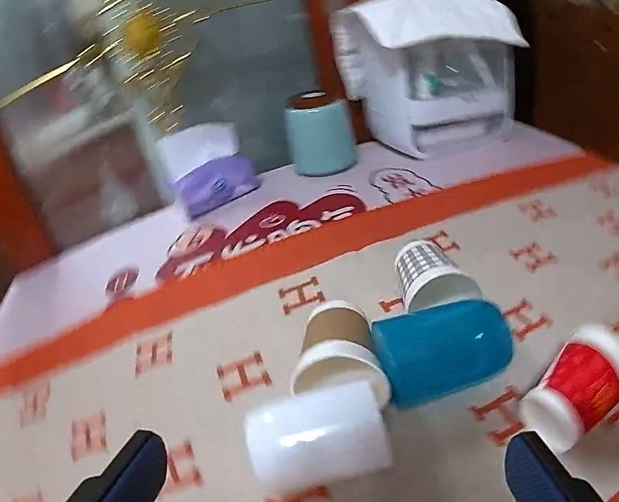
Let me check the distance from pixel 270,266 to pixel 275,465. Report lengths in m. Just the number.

0.282

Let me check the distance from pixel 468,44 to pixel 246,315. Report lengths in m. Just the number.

0.568

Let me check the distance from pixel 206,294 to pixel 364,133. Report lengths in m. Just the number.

0.479

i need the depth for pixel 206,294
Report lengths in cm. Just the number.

46.8

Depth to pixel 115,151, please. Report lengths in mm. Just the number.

668

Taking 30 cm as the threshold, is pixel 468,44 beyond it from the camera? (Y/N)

Y

